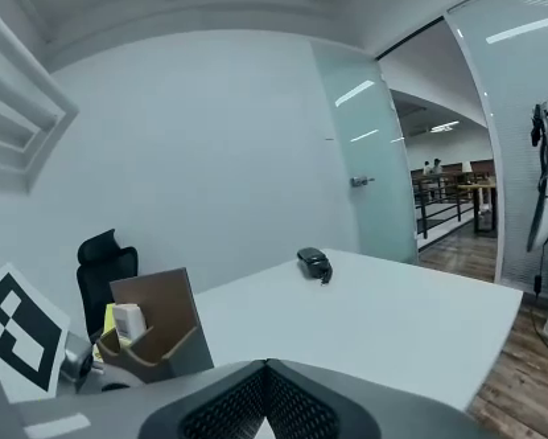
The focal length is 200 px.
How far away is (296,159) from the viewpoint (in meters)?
1.495

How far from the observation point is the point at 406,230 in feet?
6.133

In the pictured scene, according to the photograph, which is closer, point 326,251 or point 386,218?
point 326,251

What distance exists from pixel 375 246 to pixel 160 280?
6.099 feet

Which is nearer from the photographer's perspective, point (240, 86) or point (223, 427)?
point (223, 427)

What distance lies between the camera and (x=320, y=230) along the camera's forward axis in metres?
1.524

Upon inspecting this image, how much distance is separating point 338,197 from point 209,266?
1.123 m

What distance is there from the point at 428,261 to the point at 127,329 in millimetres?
2822

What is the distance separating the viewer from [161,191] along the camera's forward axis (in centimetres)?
116.3

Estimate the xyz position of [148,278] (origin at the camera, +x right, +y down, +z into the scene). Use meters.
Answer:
(-0.145, 0.062, 0.198)

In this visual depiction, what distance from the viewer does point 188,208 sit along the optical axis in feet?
3.974

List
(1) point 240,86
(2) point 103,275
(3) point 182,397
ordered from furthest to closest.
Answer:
(1) point 240,86 → (2) point 103,275 → (3) point 182,397

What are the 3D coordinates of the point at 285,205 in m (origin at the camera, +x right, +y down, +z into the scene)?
(0.084, -0.100, 1.442)

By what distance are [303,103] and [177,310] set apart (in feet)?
5.706

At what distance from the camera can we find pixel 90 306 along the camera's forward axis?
0.870 meters

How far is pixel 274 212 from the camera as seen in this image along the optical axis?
1.406 m

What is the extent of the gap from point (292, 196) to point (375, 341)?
129.4cm

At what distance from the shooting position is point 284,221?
4.691ft

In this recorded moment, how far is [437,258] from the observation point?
2062 mm

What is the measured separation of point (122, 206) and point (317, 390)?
1405mm

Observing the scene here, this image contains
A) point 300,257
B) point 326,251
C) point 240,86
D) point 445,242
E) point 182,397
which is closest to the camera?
point 182,397

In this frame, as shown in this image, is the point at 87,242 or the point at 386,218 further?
the point at 386,218

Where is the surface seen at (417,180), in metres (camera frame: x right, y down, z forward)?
(1.976, -0.615, 2.480)
